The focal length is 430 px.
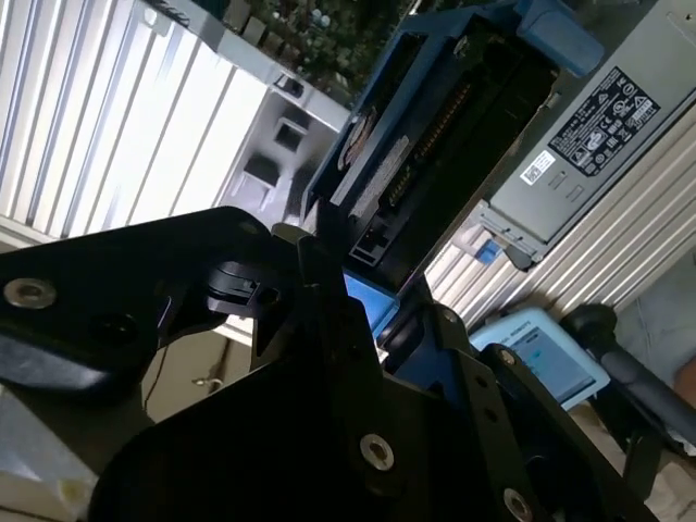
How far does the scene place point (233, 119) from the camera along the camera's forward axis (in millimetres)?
455

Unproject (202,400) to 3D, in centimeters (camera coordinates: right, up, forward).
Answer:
(-2.3, -2.2, 6.8)

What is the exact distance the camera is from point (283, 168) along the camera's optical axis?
482 millimetres

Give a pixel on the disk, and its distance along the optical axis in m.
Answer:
(435,163), 0.119 m

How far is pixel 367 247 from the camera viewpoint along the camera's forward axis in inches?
5.05

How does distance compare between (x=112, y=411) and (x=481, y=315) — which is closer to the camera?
(x=112, y=411)

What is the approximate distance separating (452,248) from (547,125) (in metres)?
0.242

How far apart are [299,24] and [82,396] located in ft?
1.332

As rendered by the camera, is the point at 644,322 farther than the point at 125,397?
Yes

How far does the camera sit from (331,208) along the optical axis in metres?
0.149

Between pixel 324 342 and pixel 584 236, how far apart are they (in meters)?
0.554

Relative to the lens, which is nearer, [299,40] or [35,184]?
[299,40]

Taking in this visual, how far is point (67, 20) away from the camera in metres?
0.405

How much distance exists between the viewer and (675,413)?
52.8 cm

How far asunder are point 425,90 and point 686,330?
0.947 meters

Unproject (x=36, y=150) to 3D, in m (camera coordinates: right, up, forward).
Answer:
(-0.339, 0.120, 0.464)

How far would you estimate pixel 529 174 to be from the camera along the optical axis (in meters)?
0.326

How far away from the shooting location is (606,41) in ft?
0.982
